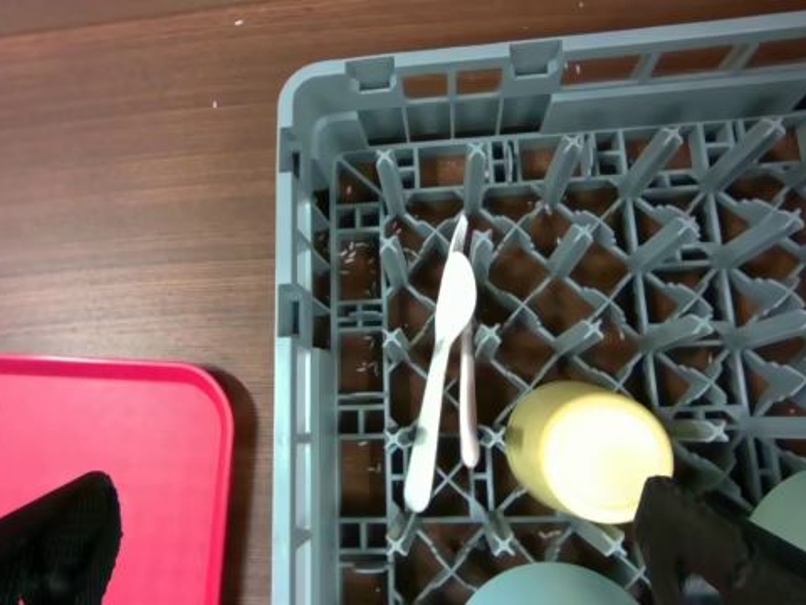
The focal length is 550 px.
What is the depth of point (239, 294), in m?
0.404
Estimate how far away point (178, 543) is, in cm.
36.9
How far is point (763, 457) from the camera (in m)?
0.324
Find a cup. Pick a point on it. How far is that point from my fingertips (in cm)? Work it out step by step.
Where the fingertips would meet: pixel (376, 501), depth ≈ 9.5 cm
Cup: pixel (586, 437), depth ≈ 24.1 cm
Forward = object depth - fingertip depth = 24.1 - 9.5 = 14.6 cm
Right of the fingertips ≈ 9.3 cm
Down from the fingertips ≈ 2.6 cm
Distance = √(forward² + right² + down²) = √(14.6² + 9.3² + 2.6²) = 17.5 cm
